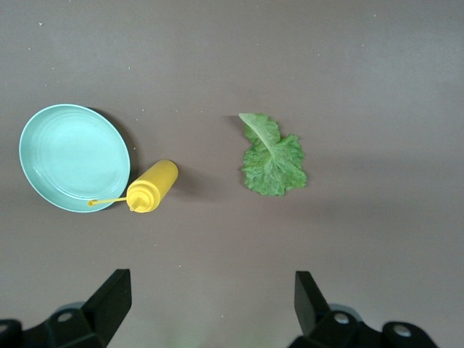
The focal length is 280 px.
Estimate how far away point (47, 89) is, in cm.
48.9
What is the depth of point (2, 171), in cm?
53.3
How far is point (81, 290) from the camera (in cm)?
60.3
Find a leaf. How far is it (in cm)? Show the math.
Location: (272, 161)
Opposite edges: (271, 119), (275, 195)
Apparent size = √((275 − 271)² + (195 − 119)²) = 76 px
True size ≈ 13.9 cm
Depth = focal length × true size ÷ apparent size = 280 × 13.9 ÷ 76 = 51.2 cm
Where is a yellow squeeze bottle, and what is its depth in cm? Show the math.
Location: (147, 191)
Opposite edges: (141, 176), (162, 197)
Apparent size = √((162 − 141)² + (197 − 176)²) = 30 px
True size ≈ 4.2 cm
Depth = focal length × true size ÷ apparent size = 280 × 4.2 ÷ 30 = 39.2 cm
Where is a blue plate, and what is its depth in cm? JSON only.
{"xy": [73, 152], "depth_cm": 51.5}
